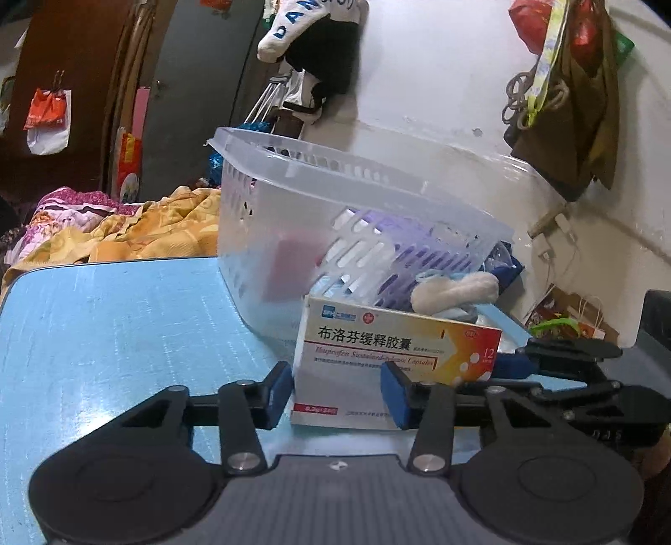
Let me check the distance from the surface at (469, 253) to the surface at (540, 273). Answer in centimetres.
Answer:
Around 64.0 cm.
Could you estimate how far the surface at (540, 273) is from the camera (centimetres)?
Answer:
Around 74.8 cm.
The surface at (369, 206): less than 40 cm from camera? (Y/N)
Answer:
Y.
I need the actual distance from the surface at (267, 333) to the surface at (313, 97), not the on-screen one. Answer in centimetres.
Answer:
Around 134.0 cm.
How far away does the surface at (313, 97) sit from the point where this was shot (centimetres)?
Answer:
Around 119.7 cm.
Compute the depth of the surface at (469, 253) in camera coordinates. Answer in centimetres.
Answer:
Around 28.8 cm.
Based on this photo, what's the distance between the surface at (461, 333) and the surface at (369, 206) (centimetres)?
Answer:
Around 9.1 cm.
